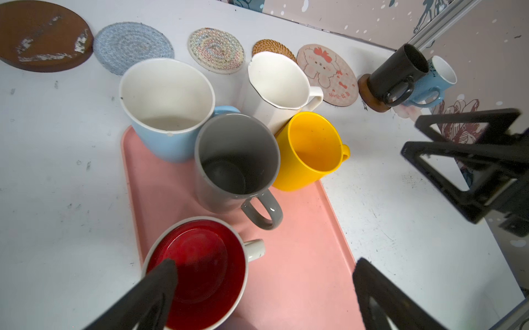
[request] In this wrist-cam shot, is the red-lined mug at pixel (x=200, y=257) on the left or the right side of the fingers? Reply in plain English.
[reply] Should be left.
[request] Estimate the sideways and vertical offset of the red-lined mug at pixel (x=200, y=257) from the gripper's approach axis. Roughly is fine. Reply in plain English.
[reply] Move 0.07 m to the left and 0.11 m down.
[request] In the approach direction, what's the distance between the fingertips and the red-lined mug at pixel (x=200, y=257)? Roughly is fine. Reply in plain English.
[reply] Approx. 0.09 m.
